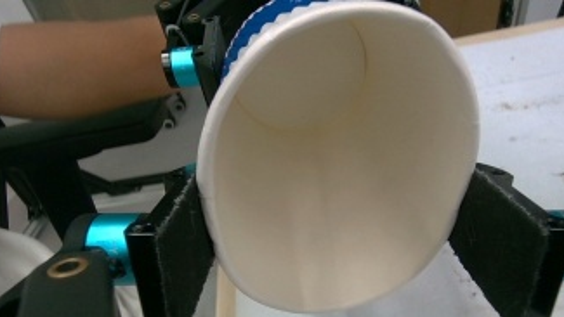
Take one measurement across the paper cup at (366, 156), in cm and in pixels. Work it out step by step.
Real size ≈ 6.8 cm
Endpoints: (200, 156), (476, 156)
Apparent size = 476 - 200 = 276 px
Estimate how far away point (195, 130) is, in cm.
180.5
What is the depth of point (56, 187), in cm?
43.1
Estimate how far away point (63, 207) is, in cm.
44.8
